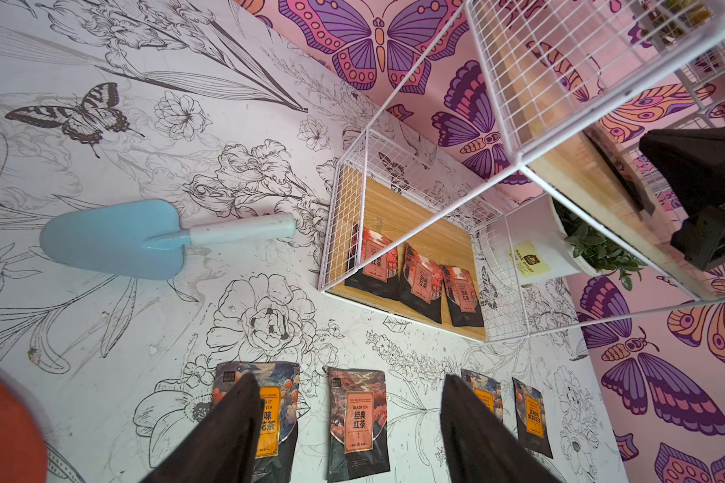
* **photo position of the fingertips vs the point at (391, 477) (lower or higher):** higher
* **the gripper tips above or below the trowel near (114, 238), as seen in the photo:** below
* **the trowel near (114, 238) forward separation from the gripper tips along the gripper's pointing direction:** 141 mm
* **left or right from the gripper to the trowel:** left
